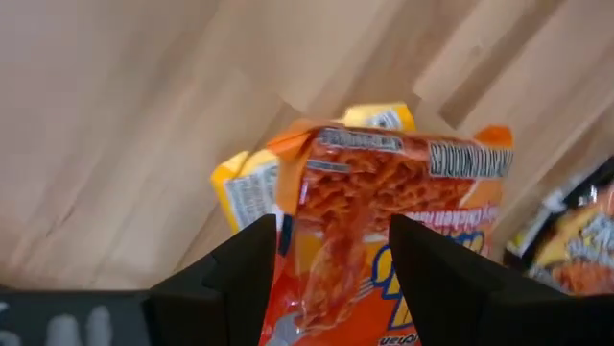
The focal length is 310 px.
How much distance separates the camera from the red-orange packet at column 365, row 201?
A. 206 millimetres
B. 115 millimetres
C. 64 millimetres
B. 115 millimetres
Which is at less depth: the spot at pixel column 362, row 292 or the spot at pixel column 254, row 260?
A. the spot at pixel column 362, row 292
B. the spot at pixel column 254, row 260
B. the spot at pixel column 254, row 260
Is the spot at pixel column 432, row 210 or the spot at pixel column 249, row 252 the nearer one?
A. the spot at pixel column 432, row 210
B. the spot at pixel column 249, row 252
B. the spot at pixel column 249, row 252
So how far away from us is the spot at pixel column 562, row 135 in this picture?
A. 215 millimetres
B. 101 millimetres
A. 215 millimetres
